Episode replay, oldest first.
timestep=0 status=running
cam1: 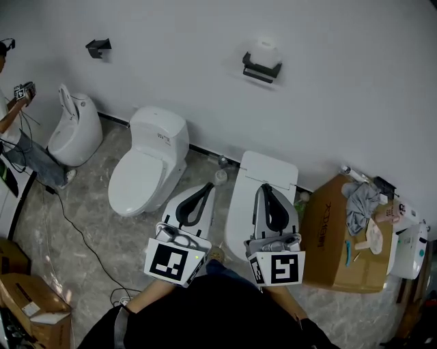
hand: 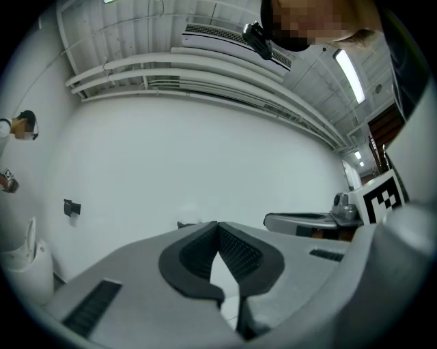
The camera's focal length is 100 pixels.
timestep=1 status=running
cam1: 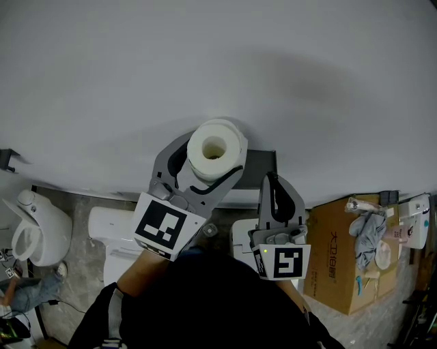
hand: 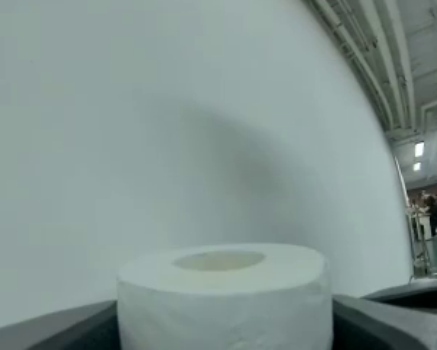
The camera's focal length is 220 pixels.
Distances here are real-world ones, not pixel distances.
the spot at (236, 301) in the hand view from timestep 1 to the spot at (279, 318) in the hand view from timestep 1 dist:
17 mm
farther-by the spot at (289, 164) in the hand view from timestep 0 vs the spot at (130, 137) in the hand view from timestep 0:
393 mm
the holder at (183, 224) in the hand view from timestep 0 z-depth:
693 mm
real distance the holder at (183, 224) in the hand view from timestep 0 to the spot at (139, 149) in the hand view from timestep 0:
757 mm
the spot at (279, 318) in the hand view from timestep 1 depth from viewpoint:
60 mm
